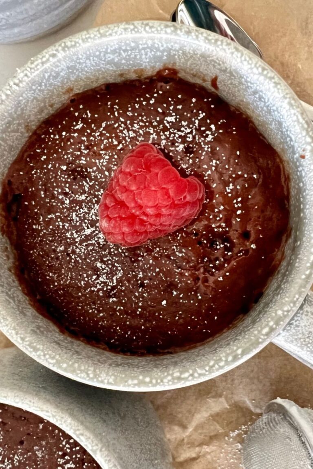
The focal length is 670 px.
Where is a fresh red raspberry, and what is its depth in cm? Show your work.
Position in the image: (148, 199)
Opposite edges: (100, 228), (192, 176)
Span in pixels = sqrt((192 - 100)^2 + (228 - 176)^2) = 106 px
Physical span ≈ 2.4 cm
Depth = focal length * physical span / span in pixels = 670 * 2.4 / 106 = 15.2 cm
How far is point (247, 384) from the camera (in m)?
0.200
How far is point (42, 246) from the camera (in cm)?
17.3
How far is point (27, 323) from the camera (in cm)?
16.0
